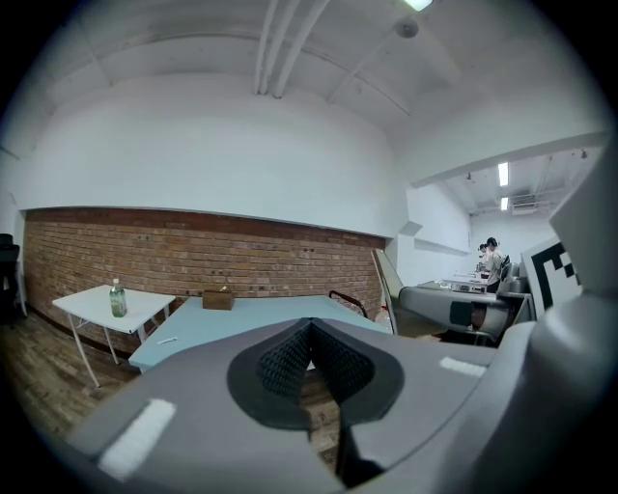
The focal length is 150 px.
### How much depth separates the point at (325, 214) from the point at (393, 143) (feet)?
Around 1.5 feet.

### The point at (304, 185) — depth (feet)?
Around 4.0 feet.

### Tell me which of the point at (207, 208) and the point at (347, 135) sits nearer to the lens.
The point at (207, 208).

